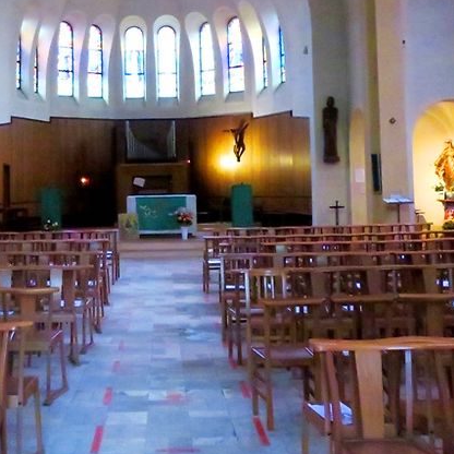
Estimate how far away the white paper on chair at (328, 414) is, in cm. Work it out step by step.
Edge pixels: (304, 410), (354, 414)
True span ~ 21.6 cm
Span in the image = sqrt((354 - 304)**2 + (414 - 410)**2) = 50 px
Focal length ~ 720 px
Depth = focal length * true span / span in the image = 720 * 21.6 / 50 = 311.0 cm
